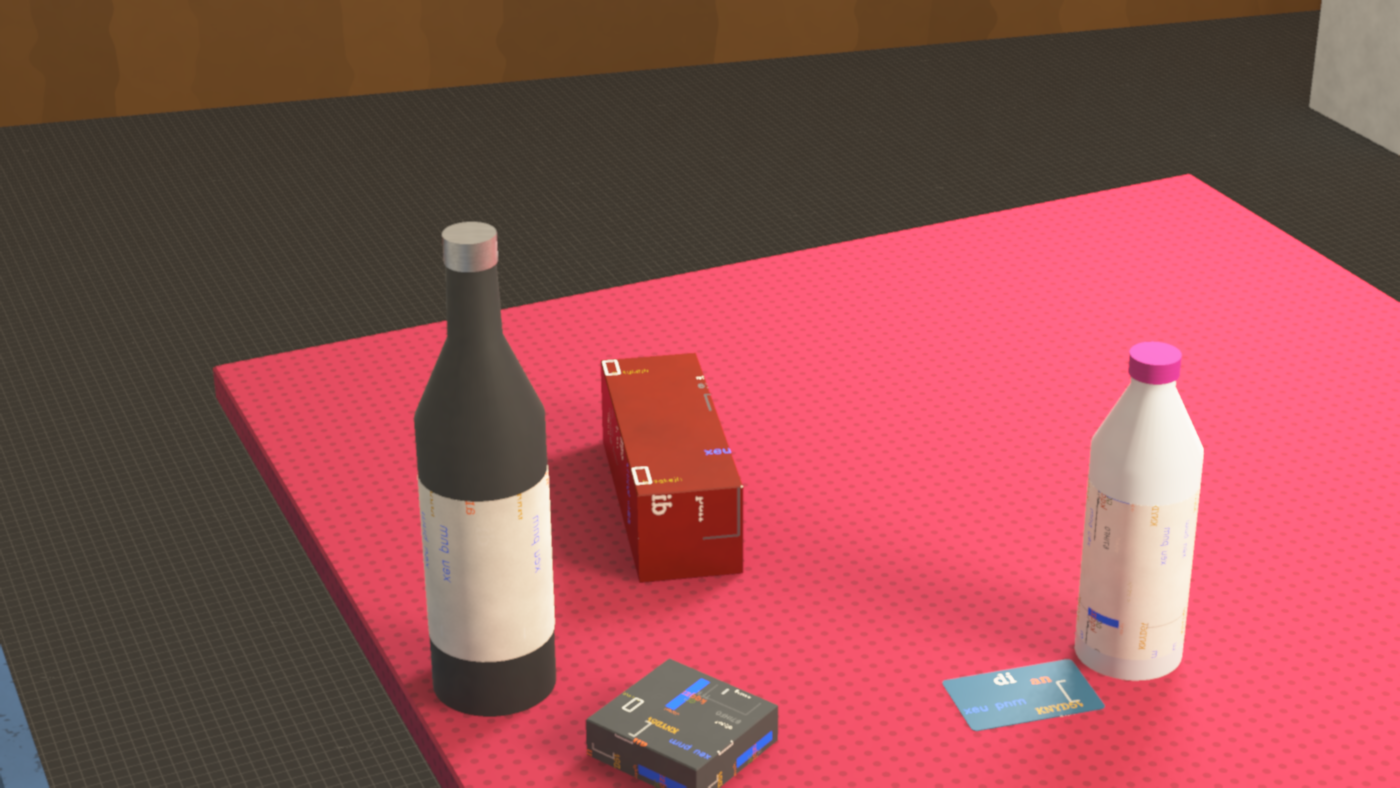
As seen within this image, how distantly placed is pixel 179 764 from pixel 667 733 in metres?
1.628

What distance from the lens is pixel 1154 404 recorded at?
1397mm

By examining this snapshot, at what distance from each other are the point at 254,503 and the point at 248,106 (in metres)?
1.579

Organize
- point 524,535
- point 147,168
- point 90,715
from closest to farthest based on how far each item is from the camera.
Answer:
point 524,535, point 90,715, point 147,168

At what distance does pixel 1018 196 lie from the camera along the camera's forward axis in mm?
4357

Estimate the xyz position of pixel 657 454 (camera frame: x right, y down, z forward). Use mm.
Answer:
(-28, 40, 1582)

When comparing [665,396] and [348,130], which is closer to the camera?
[665,396]

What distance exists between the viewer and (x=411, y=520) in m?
1.640

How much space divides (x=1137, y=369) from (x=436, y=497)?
413 mm

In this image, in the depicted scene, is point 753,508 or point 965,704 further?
point 753,508

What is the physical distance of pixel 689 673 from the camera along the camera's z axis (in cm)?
143.0

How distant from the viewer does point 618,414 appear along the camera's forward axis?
5.352 feet

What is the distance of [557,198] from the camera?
4.364 meters

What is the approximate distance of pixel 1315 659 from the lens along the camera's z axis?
148.5 centimetres

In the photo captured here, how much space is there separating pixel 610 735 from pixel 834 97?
11.573 feet

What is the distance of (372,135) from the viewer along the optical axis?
4.641 meters

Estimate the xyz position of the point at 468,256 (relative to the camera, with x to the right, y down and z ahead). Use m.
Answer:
(-0.128, -0.076, 1.320)
